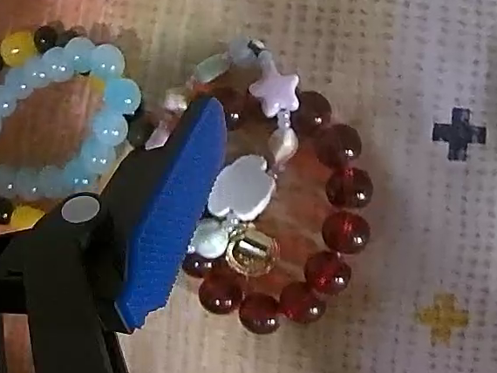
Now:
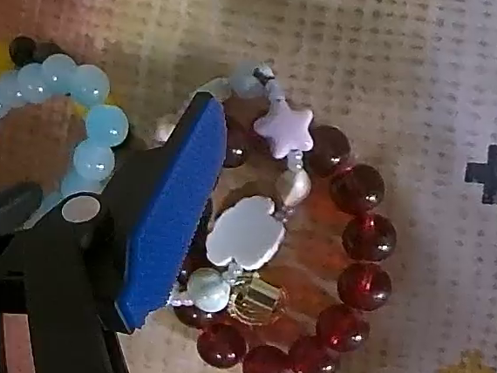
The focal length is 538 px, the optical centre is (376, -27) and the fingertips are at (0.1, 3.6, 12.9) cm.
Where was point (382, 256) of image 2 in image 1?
[361, 204]
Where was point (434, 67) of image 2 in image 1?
[403, 41]
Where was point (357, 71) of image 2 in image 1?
[337, 45]
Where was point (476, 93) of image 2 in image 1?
[439, 62]
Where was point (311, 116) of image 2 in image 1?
[297, 80]
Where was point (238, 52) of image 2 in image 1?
[236, 32]
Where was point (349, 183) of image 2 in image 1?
[331, 141]
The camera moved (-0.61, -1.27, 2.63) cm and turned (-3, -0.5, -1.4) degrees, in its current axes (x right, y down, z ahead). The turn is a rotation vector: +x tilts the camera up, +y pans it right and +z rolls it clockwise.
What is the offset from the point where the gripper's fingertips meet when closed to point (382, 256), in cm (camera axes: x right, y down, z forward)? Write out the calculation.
Match in image 1: (361, 204)
Lens distortion: too large to triangulate
Estimated depth ≈ 12.2 cm
Right of the camera ≈ 0.2 cm
Down from the camera ≈ 7.1 cm
From the fingertips = (right, down, depth) − fingertips = (0.2, 7.1, 12.2) − (0.1, 3.6, 12.9) = (0.1, 3.5, -0.7) cm
If I closed now, would that point be between the fingertips? no
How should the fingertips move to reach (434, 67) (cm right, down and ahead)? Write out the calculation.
Match in image 1: (403, 41)
Lens distortion: small
With the camera's turn undone = (403, 41) rotated by (3, 0.5, 1.4) degrees = (406, 13)
Shift in y = 13 − 67 = -54 px
Pixels from centre = 13 − (-27) = 40 px
Depth = (focal length × move down − pixels from centre × move ahead) / shift = (538 × (-1.27) − 40 × 2.63) / (-54) = (-683.26 − 105.2) / (-54) = -788.46 / (-54) = 14.6 cm
Right of the camera = (x − centre x) × depth / focal length = (434 − 376) × 14.6 / 538 = 1.6 cm
Down from the camera = (y − centre y) × depth / focal length = (67 − (-27)) × 14.6 / 538 = 2.6 cm
From the fingertips = (right, down, depth) − fingertips = (1.6, 2.6, 14.6) − (0.1, 3.6, 12.9) = (1.5, -1.0, 1.7) cm
If I closed now, would that point be between the fingertips? no
